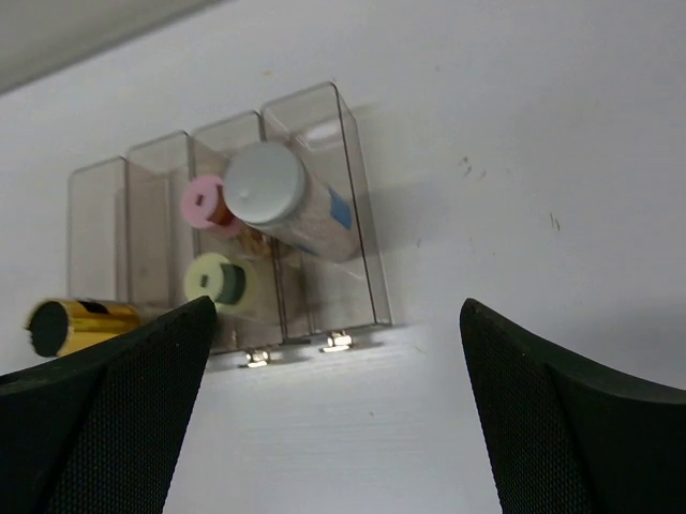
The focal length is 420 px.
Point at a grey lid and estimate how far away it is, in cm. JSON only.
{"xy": [264, 184], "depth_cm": 26.9}
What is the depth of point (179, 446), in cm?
12.1
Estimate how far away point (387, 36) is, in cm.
44.6
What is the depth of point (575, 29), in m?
0.386
